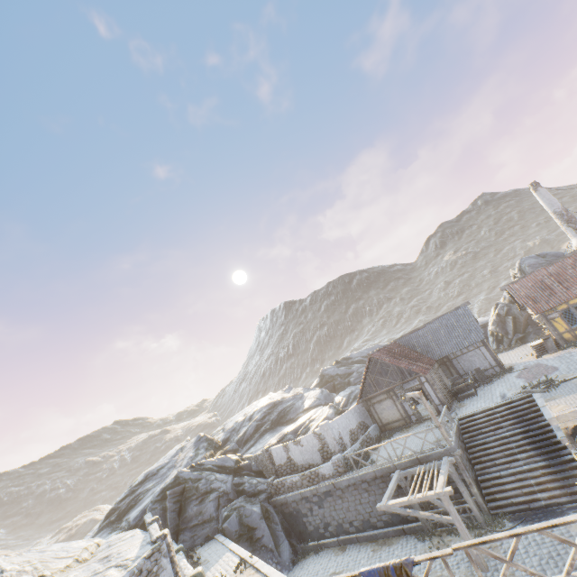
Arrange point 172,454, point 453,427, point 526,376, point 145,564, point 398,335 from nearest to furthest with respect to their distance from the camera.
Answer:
point 145,564
point 453,427
point 526,376
point 172,454
point 398,335

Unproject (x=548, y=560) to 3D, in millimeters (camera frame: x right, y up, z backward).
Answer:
(9600, -10033, -10648)

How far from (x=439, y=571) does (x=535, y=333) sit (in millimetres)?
25381

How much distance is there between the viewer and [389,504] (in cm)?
1345

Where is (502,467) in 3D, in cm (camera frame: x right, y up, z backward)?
(1116, -933, -1504)

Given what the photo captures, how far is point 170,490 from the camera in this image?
21828 millimetres

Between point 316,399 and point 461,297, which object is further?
point 461,297

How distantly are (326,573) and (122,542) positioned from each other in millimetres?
13694

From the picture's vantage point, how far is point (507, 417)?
54.3 ft

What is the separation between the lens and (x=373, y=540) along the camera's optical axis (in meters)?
16.8

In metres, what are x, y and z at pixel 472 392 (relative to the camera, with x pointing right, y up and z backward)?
(13.41, -7.57, -20.98)

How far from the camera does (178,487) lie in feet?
72.4

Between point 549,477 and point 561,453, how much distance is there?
1.32 m

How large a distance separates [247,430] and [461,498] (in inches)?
917

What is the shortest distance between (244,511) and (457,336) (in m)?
21.5

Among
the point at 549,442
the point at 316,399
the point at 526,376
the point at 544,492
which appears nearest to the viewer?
the point at 544,492

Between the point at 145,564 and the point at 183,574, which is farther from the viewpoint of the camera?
the point at 183,574

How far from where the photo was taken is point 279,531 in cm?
1959

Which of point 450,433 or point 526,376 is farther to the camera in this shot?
point 526,376

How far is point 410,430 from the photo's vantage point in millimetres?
20906

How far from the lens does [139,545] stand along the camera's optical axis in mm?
17297

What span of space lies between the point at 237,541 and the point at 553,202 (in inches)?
1357

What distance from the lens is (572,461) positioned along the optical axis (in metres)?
13.4
